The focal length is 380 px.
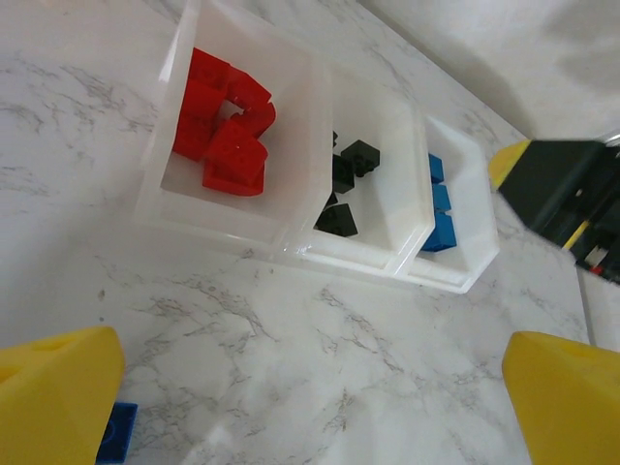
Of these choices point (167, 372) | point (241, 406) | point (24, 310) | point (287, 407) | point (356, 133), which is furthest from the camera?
point (356, 133)

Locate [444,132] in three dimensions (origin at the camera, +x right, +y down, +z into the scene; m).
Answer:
(0.155, -0.113, 0.433)

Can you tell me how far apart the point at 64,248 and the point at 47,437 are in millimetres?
218

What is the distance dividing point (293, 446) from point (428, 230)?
22.0cm

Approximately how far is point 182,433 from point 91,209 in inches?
6.71

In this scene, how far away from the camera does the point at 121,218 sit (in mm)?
280

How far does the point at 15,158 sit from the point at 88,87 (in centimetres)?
8.0

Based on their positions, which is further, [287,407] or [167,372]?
[287,407]

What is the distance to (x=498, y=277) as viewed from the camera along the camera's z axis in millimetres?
541

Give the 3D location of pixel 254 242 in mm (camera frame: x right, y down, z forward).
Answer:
(-43, 9, 300)

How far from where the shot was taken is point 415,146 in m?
0.38

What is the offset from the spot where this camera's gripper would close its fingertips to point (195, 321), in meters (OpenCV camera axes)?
(-0.087, 0.039, 0.193)

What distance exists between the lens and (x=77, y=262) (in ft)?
0.84

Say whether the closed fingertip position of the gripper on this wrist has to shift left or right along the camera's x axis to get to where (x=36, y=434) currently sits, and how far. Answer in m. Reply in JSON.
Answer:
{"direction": "left", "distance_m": 0.050}

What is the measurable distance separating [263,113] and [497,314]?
1.344 feet

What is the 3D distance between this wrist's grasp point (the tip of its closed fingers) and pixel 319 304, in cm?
26.4

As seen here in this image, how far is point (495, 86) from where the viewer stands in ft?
2.21

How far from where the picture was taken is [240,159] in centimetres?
29.8

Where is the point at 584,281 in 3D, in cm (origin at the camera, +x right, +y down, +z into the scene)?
(51.7, 9.5, 70.3)

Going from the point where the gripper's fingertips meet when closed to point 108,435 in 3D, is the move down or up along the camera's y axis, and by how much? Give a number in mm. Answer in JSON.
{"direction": "down", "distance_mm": 90}

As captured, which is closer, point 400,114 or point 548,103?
point 400,114

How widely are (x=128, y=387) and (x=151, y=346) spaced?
30 mm

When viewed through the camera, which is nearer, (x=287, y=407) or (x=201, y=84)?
(x=201, y=84)

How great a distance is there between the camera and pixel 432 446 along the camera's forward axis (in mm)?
381

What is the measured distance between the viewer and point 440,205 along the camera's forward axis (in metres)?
0.45

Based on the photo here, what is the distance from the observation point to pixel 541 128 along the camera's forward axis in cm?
74.6

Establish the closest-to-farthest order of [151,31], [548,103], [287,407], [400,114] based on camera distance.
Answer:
[287,407] < [151,31] < [400,114] < [548,103]
